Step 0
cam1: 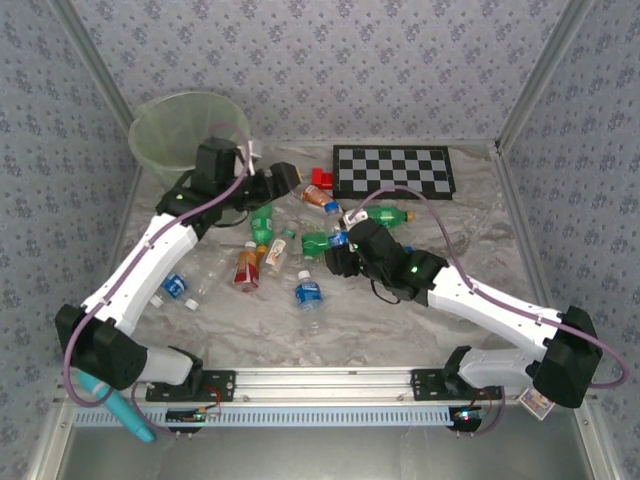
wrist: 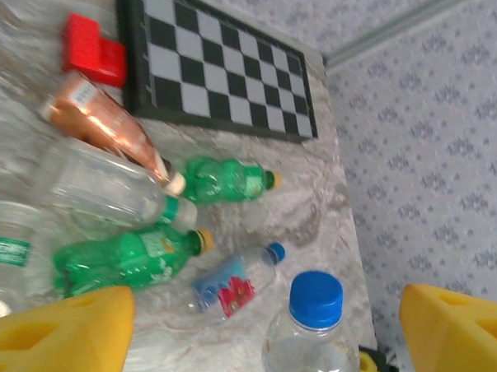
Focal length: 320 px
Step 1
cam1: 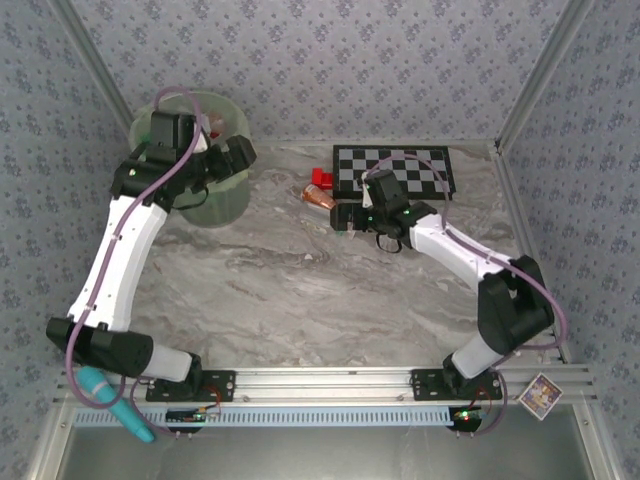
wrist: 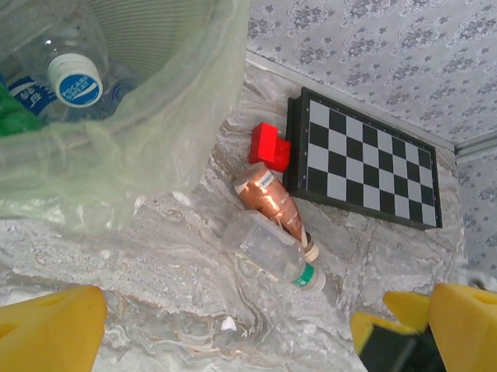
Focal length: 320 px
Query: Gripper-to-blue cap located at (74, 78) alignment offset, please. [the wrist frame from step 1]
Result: The offset is 12.5 cm to the left and 4.3 cm up.
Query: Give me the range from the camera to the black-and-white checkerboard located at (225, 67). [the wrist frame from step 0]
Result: Depth: 47.2 cm.
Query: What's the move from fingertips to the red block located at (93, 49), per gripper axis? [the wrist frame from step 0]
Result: It's 18.5 cm to the left, 5.2 cm up and 30.1 cm forward.
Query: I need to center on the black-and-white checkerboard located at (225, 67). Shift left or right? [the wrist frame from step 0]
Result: Left, as far as I can tell.
